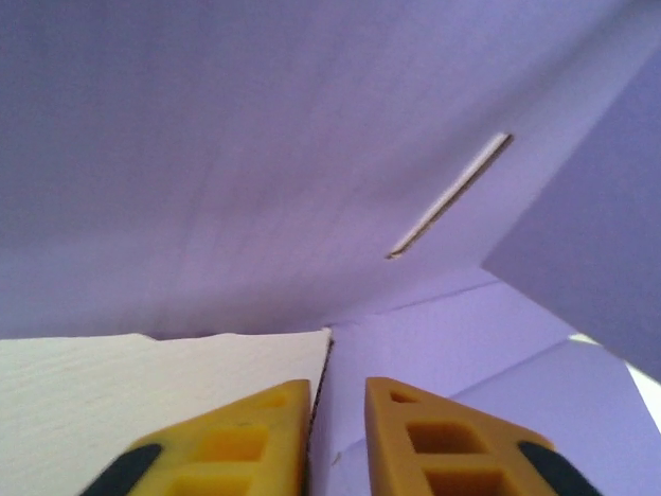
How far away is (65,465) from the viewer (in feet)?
0.374

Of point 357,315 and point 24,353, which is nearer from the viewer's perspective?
point 24,353

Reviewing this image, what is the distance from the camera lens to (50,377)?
11.8 cm

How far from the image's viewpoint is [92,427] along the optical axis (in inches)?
4.68

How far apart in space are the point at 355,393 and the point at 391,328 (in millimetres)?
32

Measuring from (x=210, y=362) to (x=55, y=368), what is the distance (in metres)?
0.044

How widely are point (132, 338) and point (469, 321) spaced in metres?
0.140

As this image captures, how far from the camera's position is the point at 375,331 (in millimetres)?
167

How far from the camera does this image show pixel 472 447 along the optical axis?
6.8 centimetres

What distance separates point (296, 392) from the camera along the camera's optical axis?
8.2 cm

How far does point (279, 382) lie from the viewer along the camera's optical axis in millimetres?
143

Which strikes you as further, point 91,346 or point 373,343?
point 373,343

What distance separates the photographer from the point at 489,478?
5.8 cm

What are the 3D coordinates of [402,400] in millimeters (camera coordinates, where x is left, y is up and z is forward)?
(-14, -29, 80)

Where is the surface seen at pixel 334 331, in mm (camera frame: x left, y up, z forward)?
(-1, -32, 159)

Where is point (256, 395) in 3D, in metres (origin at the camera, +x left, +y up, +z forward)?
(0.014, -0.029, 0.081)

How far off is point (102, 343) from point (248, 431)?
78 millimetres

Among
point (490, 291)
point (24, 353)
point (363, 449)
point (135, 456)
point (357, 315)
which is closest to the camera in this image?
point (135, 456)

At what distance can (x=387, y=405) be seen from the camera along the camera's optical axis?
76 millimetres

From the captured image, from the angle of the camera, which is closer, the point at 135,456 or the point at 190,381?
the point at 135,456

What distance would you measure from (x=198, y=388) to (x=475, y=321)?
125 mm

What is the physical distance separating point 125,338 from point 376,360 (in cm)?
9.0

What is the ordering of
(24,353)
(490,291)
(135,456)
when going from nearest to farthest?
(135,456) → (24,353) → (490,291)
